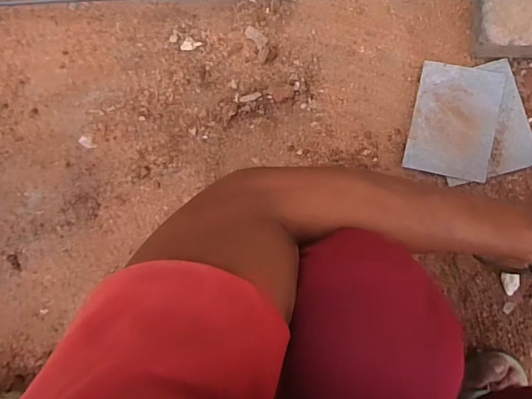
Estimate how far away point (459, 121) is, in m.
0.614
